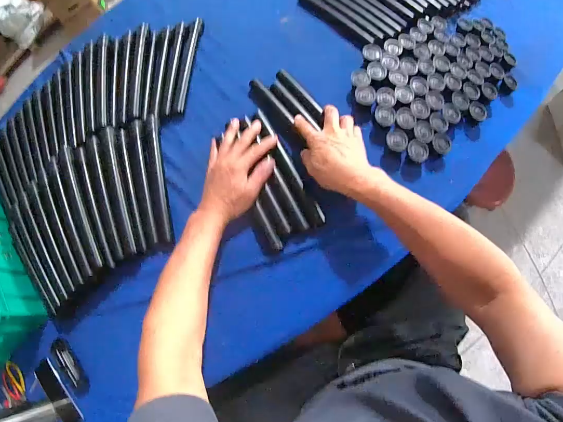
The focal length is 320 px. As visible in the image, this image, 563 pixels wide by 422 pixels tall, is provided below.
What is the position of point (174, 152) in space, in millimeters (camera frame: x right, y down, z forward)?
(-189, -106, 542)

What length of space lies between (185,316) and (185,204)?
0.766 feet

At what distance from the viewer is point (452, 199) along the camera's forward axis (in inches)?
19.79

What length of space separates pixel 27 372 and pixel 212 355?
473 mm

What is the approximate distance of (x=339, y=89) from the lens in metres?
0.541

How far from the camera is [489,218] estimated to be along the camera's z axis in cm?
107.2

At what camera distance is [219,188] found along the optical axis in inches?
18.25

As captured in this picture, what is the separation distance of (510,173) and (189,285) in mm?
1025

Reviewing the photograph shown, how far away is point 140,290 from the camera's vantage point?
0.500 m

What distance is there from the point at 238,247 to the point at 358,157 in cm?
22.5

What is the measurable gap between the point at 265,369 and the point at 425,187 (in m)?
0.431

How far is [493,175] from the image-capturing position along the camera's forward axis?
2.764 feet

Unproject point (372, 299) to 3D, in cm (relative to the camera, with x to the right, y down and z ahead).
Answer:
(16.9, 16.0, 55.3)

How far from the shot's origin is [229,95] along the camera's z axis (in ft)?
1.823

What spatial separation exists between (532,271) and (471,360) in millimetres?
755

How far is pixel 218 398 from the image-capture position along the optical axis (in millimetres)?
529

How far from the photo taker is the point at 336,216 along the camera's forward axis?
475 millimetres

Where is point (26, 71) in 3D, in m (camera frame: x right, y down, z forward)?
(-1.884, -1.095, 1.643)
